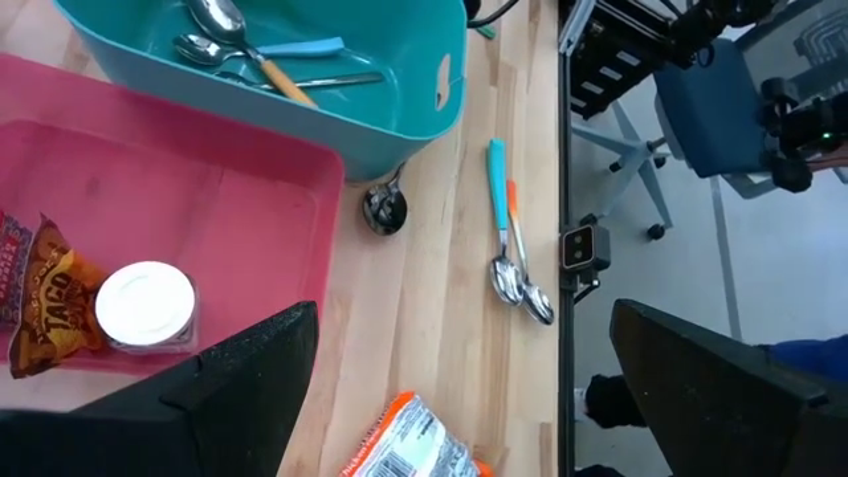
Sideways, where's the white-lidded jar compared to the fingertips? Left 15.5 cm
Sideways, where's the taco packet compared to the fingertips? Left 19.9 cm
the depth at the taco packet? About 20.3 cm
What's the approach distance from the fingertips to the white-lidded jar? About 9.7 cm
